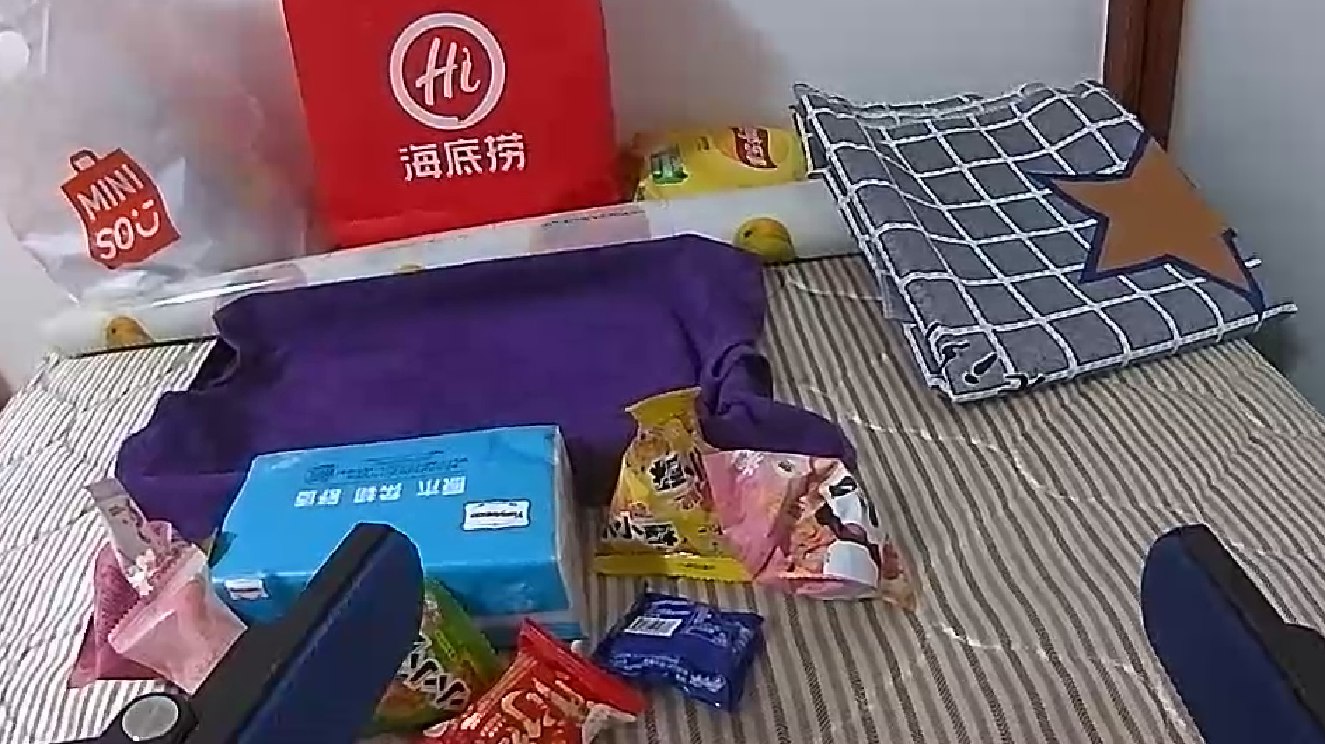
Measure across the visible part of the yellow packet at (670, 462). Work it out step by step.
Actual size ≈ 8.1 cm
Endpoints: (670, 391), (670, 576)
Size in pixels = 576 - 391 = 185 px
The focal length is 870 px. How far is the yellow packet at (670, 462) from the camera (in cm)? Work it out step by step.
Distance = focal length × actual size / size in pixels = 870 × 8.1 / 185 = 38.1 cm
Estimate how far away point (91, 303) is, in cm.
51.6
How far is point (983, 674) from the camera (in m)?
0.309
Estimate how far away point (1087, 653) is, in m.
0.312
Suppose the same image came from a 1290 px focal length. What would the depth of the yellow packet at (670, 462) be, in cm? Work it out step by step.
Distance = focal length × actual size / size in pixels = 1290 × 8.1 / 185 = 56.5 cm
